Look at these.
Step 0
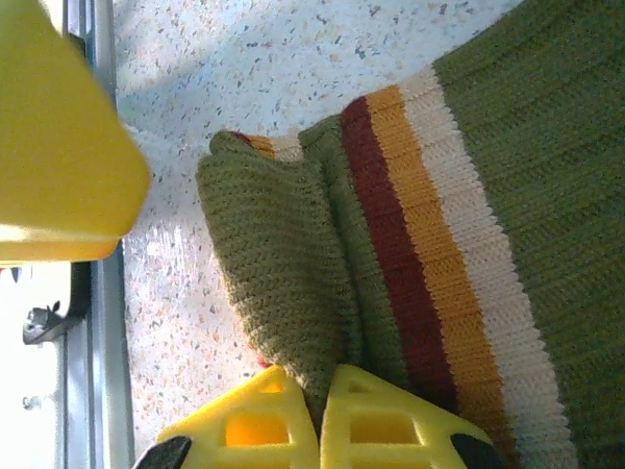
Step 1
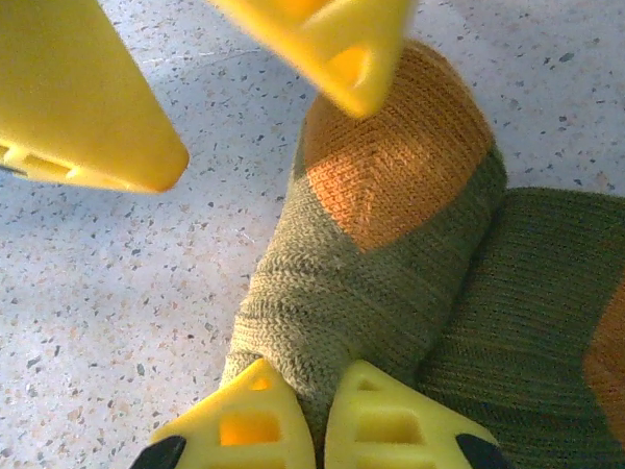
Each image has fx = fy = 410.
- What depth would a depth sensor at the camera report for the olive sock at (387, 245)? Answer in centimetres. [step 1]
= 8.9
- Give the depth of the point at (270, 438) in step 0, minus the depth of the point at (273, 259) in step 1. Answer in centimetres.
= -2.1
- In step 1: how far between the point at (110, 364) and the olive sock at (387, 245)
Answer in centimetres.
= 10.9
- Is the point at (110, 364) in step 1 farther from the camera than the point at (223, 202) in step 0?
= yes
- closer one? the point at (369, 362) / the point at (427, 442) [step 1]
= point at (427, 442)
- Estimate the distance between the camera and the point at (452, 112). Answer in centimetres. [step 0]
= 9.6
